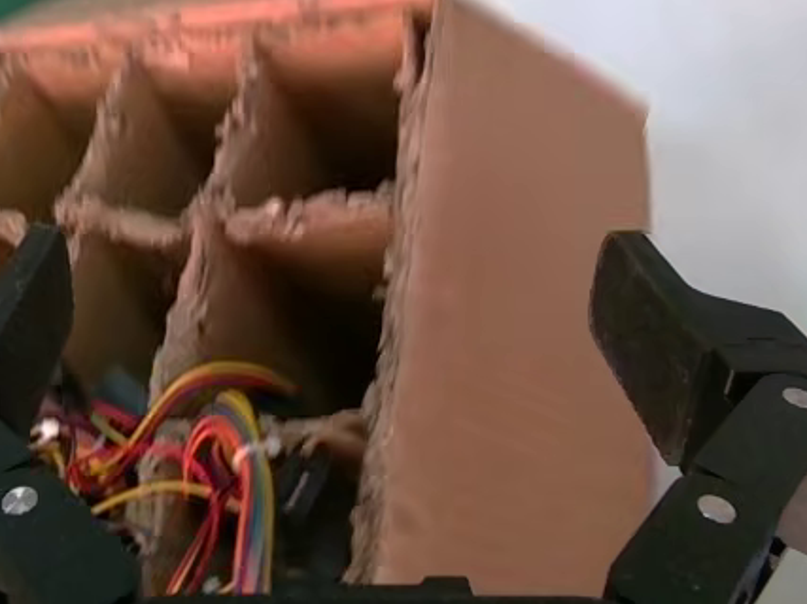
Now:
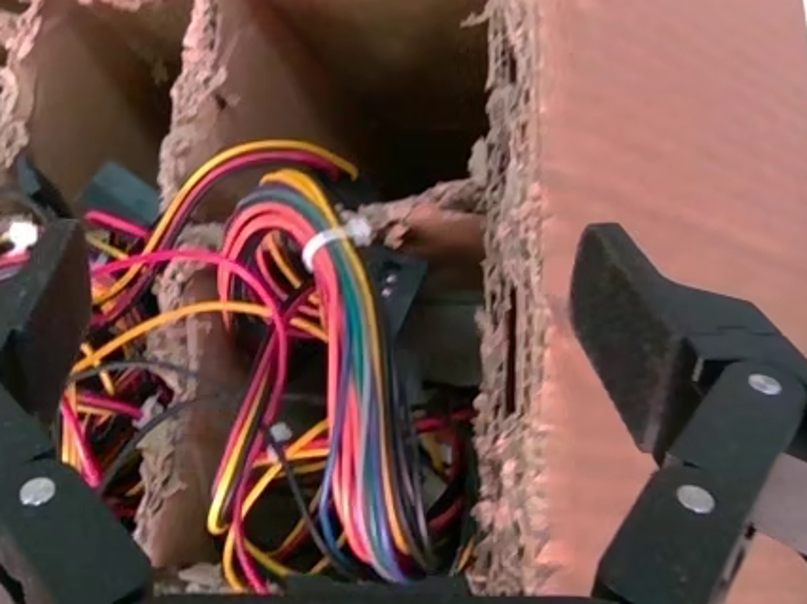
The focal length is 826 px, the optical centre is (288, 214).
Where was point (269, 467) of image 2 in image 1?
out of view
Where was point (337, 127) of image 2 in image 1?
[298, 342]
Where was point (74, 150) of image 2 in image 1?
[95, 351]
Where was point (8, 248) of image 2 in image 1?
[35, 424]
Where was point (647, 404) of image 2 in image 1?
on the gripper
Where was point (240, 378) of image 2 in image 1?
[192, 540]
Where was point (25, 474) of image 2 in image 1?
on the gripper
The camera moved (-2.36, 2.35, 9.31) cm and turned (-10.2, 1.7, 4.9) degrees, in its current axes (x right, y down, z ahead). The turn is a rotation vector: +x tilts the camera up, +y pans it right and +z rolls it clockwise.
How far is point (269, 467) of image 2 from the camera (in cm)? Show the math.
Same point in image 1: out of view, so can't triangulate
Depth ≈ 20.5 cm
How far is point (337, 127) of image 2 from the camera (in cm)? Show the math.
Same point in image 1: (298, 342)
Lens distortion: small
Corrected for the turn = (298, 342) rotated by (10.2, -1.7, -4.9) degrees = (278, 194)
Shift in y = 194 - 127 = 67 px
Pixels from centre = 194 - 214 = -20 px
Depth = (focal length * move down - pixels from centre * move ahead) / shift = (826 * 2.35 - (-20) * 9.31) / 67 = (1941.1 - (-186.2)) / 67 = 2127.3 / 67 = 31.8 cm
